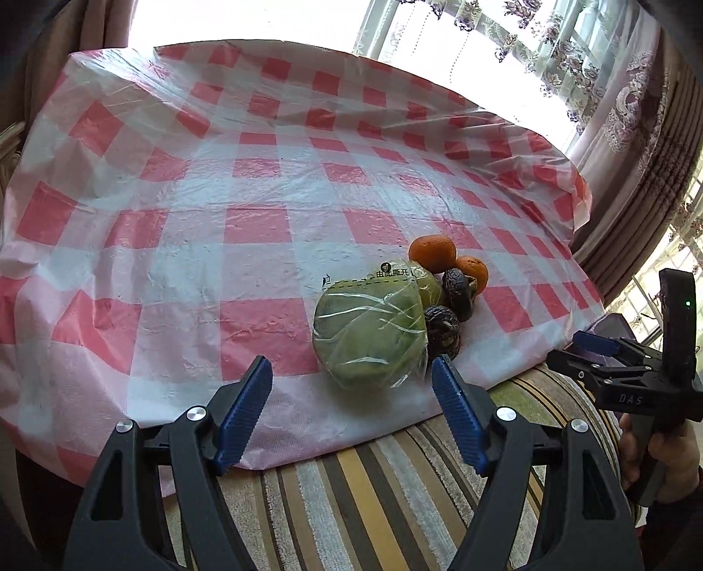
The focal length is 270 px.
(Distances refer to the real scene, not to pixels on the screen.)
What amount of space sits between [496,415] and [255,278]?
167 mm

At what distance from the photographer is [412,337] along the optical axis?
0.451 feet

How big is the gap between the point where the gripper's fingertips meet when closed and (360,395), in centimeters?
3.1

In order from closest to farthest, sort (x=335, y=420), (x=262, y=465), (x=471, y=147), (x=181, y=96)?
(x=262, y=465) → (x=335, y=420) → (x=181, y=96) → (x=471, y=147)

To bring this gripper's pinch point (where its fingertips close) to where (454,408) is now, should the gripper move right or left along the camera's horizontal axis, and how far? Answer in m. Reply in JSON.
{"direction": "right", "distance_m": 0.036}

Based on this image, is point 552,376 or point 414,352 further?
point 552,376

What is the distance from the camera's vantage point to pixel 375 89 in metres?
0.488

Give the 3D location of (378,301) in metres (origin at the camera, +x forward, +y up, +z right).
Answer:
(0.144, -0.005, 0.013)

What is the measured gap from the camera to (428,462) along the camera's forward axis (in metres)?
0.122

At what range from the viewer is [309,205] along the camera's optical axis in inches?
10.12

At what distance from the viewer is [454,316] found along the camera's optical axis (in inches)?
6.64

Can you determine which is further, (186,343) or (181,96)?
(181,96)

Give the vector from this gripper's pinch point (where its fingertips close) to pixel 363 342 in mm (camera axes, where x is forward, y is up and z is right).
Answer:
(8, 9, 6)

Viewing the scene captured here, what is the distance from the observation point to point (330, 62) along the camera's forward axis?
1.384 feet

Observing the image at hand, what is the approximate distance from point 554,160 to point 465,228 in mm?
368

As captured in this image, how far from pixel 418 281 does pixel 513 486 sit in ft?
0.499

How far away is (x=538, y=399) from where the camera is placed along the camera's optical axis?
165 mm

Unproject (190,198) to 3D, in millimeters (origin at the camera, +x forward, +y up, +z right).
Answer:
(218, 91, -158)

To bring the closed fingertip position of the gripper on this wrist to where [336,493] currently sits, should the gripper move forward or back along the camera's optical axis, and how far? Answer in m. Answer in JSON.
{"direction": "back", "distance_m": 0.027}

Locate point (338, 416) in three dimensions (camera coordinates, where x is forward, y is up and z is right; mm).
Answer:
(137, -68, -8)

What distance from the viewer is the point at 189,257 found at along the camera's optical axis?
17.6 centimetres

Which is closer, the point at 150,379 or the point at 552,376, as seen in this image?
the point at 150,379

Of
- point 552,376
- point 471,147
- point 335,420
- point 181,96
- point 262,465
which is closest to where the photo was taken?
point 262,465

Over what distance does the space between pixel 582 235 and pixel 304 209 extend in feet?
4.356

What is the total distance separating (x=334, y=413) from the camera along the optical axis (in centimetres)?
13.7

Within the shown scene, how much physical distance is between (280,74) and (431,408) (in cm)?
59.5

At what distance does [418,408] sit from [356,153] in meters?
0.380
